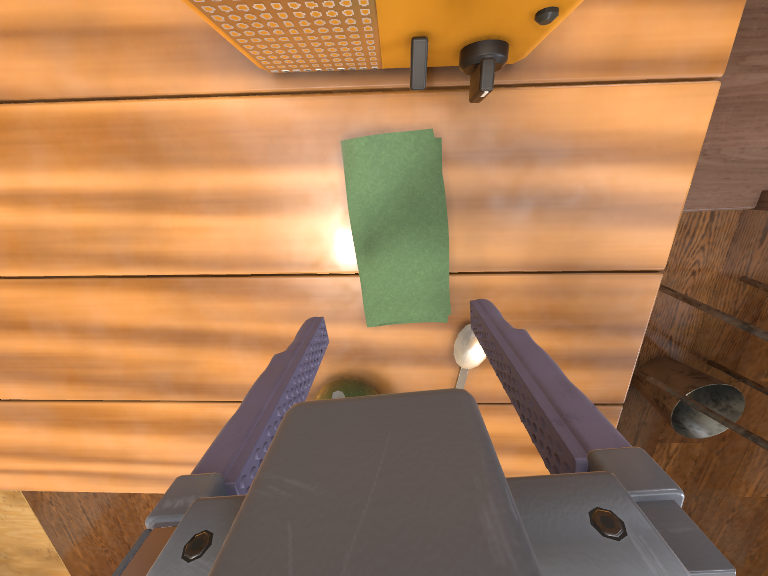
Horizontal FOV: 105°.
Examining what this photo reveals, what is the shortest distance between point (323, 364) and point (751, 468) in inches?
83.30

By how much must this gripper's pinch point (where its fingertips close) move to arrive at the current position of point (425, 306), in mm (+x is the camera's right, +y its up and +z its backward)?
(33, 1, -120)

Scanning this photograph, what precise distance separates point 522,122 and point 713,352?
1524 millimetres

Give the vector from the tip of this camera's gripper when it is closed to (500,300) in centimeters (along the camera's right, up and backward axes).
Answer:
(10.5, 0.7, -11.7)

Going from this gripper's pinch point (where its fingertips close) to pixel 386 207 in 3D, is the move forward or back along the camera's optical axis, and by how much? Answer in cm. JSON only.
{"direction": "forward", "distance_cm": 9.0}

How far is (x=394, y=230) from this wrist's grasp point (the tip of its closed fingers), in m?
0.120

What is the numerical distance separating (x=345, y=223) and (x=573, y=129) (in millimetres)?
199

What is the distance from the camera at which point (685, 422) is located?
1089 mm

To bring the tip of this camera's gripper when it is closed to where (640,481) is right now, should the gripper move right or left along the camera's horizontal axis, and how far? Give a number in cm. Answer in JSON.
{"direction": "right", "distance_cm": 4.4}

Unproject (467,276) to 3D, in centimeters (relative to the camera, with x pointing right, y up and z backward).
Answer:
(7.8, 1.1, -27.8)

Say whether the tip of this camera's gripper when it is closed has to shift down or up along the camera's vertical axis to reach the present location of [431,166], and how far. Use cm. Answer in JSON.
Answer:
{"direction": "up", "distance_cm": 12.0}

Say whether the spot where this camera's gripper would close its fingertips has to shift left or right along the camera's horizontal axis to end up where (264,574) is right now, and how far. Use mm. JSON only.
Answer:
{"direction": "left", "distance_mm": 18}

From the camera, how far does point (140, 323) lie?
0.306m

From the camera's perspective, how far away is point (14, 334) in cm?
31.6

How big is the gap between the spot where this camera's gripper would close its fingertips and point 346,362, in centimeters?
16.5

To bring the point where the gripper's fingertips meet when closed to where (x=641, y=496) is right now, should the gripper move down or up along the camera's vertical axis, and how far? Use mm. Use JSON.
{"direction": "down", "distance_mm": 21}

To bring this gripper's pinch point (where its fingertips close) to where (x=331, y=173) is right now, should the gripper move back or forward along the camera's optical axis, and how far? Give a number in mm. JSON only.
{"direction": "forward", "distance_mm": 85}

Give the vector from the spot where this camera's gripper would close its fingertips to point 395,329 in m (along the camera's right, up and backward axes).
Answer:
(0.004, -0.023, -0.131)

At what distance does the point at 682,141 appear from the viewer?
0.773ft

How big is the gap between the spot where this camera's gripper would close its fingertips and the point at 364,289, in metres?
0.120
